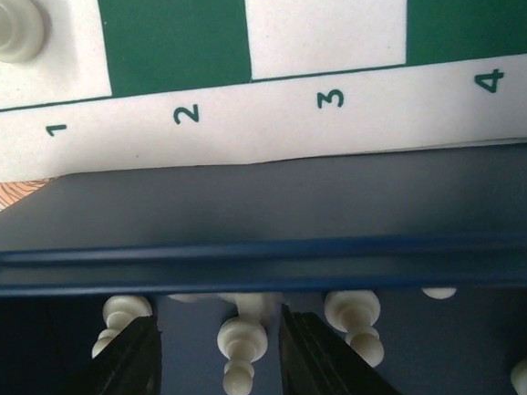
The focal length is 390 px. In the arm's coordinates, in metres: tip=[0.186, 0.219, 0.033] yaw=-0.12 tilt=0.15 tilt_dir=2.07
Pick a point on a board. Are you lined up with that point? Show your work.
Board: pixel (195, 70)
Spot straight below the gripper: (237, 280)
Error right in the image ≈ -0.011 m
Error up in the image ≈ 0.062 m
Image right, in the arm's axes = (cos(yaw), sin(yaw)) = (cos(-0.12), sin(-0.12)) = (0.993, -0.120)
Image up, in the arm's axes = (-sin(yaw), cos(yaw)) = (0.120, 0.993)
Move = error right × image right + error up × image up = -0.011 × (0.993, -0.120) + 0.062 × (0.120, 0.993) = (-0.003, 0.063) m
New position = tip + move = (0.186, 0.219) + (-0.003, 0.063) = (0.183, 0.282) m
Distance to move = √((-0.003)² + 0.063²) = 0.063 m
Lined up (within 0.02 m)? 0.063 ≥ 0.02, so no
